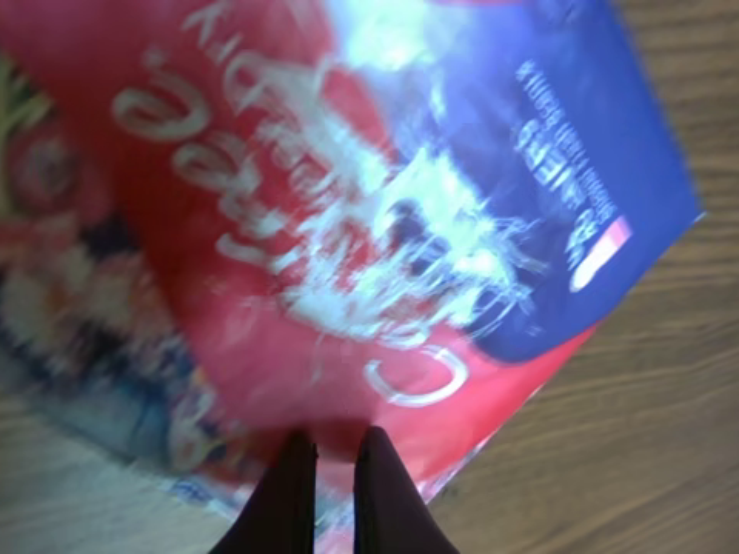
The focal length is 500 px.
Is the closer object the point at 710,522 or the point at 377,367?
the point at 377,367

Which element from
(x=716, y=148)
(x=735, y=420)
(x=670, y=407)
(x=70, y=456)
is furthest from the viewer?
(x=735, y=420)

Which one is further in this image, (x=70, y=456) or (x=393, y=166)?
(x=70, y=456)

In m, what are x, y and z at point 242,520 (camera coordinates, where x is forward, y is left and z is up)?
(0.062, 0.016, -0.031)

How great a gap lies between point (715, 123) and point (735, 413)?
0.151 m

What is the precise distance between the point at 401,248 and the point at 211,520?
0.114 m

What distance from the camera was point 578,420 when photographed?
211 millimetres

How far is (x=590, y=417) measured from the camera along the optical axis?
21.4cm

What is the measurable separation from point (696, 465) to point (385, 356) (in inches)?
9.49

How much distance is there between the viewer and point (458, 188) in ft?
0.324

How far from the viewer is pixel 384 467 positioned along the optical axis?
76mm

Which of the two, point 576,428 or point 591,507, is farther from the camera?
point 591,507

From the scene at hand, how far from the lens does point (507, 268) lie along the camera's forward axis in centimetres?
10.5

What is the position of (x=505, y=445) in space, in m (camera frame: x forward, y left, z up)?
(0.198, -0.052, -0.065)

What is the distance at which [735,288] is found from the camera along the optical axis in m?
0.226

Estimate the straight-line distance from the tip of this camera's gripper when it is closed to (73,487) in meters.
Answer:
0.084

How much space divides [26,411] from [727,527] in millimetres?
354

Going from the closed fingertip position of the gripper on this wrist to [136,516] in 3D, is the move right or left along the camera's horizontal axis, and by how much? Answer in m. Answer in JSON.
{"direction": "left", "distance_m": 0.060}

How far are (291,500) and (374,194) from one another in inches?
2.15

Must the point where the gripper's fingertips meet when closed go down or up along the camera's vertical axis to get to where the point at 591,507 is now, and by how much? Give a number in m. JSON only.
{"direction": "down", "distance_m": 0.071}

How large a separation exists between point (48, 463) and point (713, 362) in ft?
0.872

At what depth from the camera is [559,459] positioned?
215mm

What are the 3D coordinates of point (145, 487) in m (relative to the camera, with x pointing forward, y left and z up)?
(0.140, 0.065, -0.061)

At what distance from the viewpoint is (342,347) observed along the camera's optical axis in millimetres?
97

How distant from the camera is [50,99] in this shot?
0.088 metres

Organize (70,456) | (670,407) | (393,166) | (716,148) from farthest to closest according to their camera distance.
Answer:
1. (670,407)
2. (716,148)
3. (70,456)
4. (393,166)

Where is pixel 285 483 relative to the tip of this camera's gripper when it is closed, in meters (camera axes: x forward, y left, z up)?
(-0.024, 0.003, 0.004)
